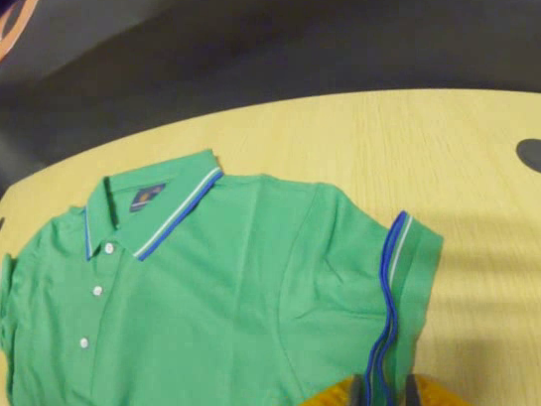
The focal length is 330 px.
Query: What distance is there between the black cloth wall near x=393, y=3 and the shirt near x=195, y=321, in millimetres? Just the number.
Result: 368
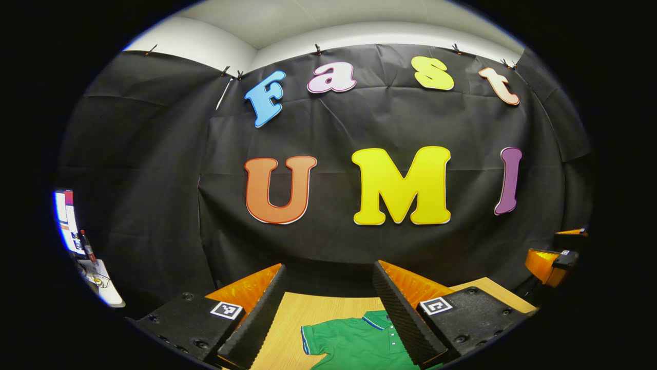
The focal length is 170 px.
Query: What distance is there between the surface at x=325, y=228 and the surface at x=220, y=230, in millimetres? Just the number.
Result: 459
